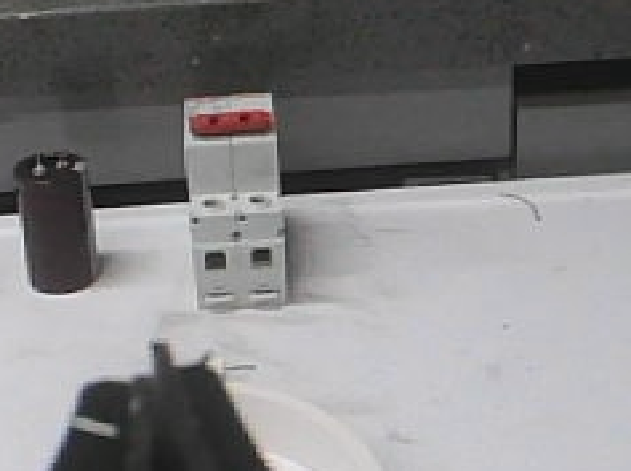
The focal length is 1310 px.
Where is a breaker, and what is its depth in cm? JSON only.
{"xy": [235, 200], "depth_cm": 50.0}
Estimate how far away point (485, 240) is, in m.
0.54
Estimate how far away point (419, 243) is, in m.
0.54
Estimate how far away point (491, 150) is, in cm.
58.1
